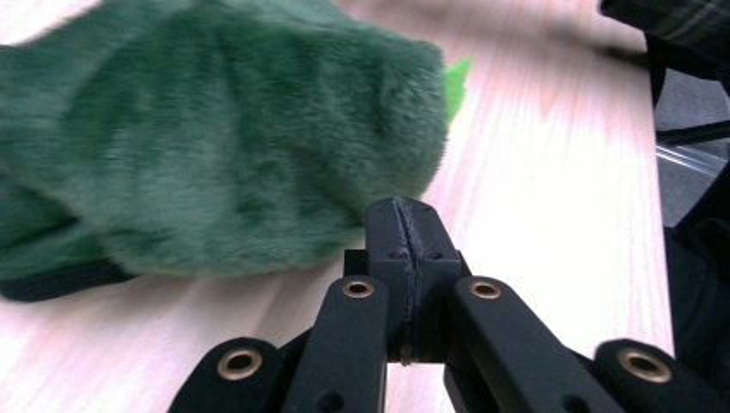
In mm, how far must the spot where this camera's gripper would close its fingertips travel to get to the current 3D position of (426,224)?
20

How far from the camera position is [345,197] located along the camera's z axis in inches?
5.12

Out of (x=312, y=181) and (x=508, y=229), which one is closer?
(x=312, y=181)

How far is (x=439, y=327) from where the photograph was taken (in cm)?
8.1

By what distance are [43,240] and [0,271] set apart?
0.058 ft

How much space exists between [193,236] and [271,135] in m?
0.040

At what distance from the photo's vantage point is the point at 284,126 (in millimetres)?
118

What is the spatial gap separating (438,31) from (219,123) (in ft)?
0.634

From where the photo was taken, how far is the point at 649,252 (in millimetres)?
179

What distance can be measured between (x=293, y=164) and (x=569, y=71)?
21.7 cm

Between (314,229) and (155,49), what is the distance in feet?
0.247

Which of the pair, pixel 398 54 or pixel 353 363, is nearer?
pixel 353 363

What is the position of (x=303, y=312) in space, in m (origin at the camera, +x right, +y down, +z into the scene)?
(-0.023, 0.040, 0.143)

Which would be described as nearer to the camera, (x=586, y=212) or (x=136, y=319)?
(x=136, y=319)

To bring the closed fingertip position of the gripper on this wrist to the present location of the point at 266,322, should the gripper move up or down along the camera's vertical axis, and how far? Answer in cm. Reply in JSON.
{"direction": "down", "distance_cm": 3.6}

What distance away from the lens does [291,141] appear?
0.120 metres

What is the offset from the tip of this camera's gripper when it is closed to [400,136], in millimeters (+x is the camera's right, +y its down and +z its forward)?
(2, -30, 7)

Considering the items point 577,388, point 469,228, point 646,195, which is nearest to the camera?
point 577,388

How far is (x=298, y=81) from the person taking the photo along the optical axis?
0.116 metres

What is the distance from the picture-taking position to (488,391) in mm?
64

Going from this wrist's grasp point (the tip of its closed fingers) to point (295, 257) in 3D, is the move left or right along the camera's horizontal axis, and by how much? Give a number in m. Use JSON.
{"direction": "left", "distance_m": 0.034}

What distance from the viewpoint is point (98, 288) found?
0.452ft

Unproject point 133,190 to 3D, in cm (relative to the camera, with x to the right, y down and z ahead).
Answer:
(-6.8, -0.5, 11.0)

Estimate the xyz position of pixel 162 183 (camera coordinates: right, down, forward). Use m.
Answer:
(-0.061, -0.007, 0.111)

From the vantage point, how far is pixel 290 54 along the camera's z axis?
11.6 cm

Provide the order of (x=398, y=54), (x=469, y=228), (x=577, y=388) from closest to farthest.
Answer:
1. (x=577, y=388)
2. (x=398, y=54)
3. (x=469, y=228)

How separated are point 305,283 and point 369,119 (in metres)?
0.070
